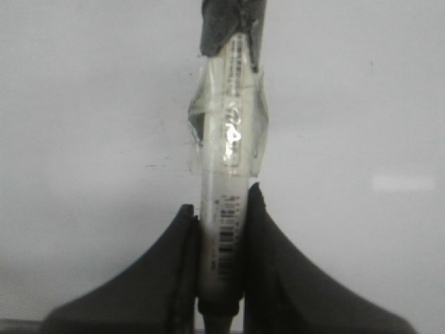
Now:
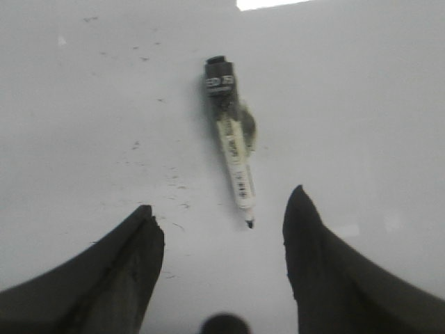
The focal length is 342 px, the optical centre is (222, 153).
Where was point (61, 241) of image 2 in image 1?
[111, 163]
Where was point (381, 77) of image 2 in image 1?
out of view
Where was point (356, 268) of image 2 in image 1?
on the gripper
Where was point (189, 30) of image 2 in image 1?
out of view
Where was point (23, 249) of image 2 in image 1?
[71, 168]
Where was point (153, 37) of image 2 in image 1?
out of view
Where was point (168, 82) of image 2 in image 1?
out of view
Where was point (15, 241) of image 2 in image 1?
[63, 159]
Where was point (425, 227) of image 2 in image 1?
out of view
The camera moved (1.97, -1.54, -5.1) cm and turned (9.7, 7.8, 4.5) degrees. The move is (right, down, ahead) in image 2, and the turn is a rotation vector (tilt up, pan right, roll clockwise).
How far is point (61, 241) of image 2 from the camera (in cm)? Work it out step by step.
Same point in image 1: (111, 163)
Lens distortion: small
With the camera's turn undone = (111, 163) rotated by (-9.7, -7.8, -4.5) degrees = (57, 236)
Parallax in y = 236 - 241 = -5 px, too small to triangulate
Depth ~ 29.4 cm
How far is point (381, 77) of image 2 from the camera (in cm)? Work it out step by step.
Same point in image 1: out of view, so can't triangulate
Depth ~ 24.8 cm
